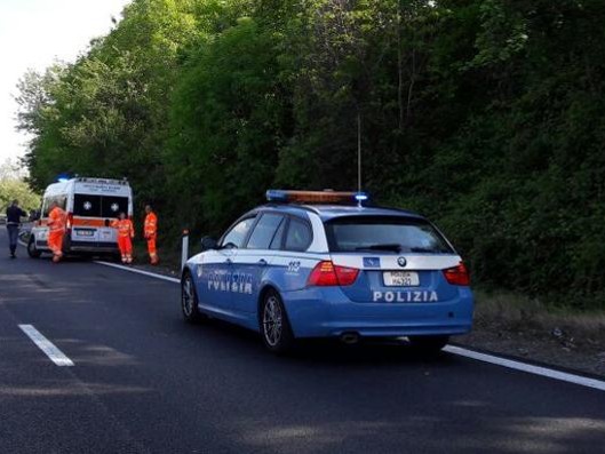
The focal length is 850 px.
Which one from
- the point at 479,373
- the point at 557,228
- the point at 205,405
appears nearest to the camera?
the point at 205,405

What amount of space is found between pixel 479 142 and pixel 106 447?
1566cm

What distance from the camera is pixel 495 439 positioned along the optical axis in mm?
5049

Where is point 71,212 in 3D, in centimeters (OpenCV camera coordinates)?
(-630, -41, 2287)

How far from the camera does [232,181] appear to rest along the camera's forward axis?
23.7 m

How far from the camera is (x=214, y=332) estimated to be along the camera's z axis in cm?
945

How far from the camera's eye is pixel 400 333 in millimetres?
7469

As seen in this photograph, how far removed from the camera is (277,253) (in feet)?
26.6

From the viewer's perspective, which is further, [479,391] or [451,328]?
[451,328]

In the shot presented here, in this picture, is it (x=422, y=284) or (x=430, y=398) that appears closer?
(x=430, y=398)

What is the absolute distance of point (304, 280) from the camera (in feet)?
24.6

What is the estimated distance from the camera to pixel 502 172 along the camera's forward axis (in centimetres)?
1743

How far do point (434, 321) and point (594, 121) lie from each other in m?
9.30

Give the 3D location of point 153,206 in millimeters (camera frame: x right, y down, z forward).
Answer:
(-6317, -876, 35852)

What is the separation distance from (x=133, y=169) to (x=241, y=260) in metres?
27.8

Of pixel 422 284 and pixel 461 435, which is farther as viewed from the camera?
pixel 422 284

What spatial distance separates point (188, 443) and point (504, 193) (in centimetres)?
1211

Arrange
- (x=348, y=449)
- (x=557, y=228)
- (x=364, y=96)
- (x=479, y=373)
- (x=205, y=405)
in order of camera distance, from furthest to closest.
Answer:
(x=364, y=96)
(x=557, y=228)
(x=479, y=373)
(x=205, y=405)
(x=348, y=449)

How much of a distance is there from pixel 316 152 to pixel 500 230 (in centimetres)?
671

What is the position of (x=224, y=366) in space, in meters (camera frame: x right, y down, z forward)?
(-0.67, 1.20, 7.29)

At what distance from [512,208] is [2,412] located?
36.3 feet

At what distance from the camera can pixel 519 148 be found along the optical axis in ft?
56.4

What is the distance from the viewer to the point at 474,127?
1982 cm
